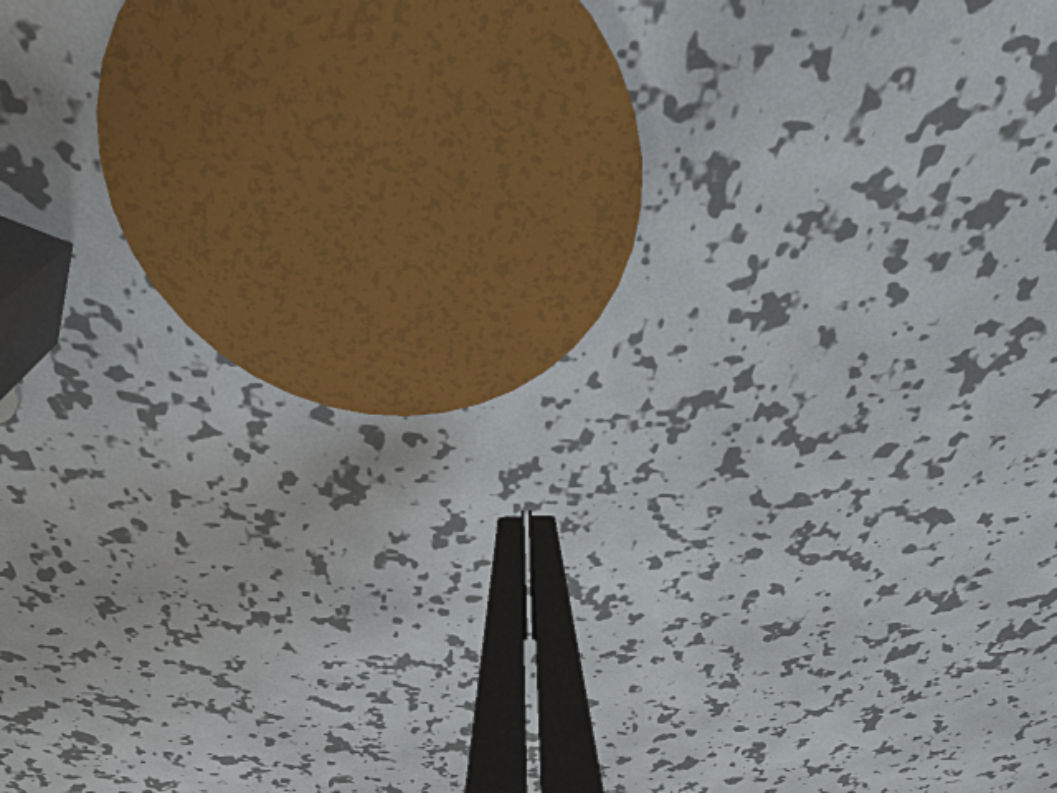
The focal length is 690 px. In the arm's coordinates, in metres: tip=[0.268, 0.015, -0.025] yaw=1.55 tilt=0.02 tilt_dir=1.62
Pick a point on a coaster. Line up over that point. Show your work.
Coaster: at (374, 187)
Going straight down, the gripper lands at: (519, 395)
Gap right in the image ≈ -0.027 m
Gap up in the image ≈ 0.053 m
Image right, in the arm's axes = (cos(yaw), sin(yaw)) = (cos(1.55), sin(1.55)) = (0.021, 1.000)
Image up, in the arm's axes = (-sin(yaw), cos(yaw)) = (-1.000, 0.021)
Move = gap right * image right + gap up * image up = -0.027 * (0.021, 1.000) + 0.053 * (-1.000, 0.021) = (-0.054, -0.026) m
Goal = tip + move = (0.268, 0.015) + (-0.054, -0.026) = (0.214, -0.011) m
Distance to move = sqrt((-0.054)^2 + (-0.026)^2) = 0.060 m
Lined up before moving (within 0.02 m)? 0.060 >= 0.02, so no
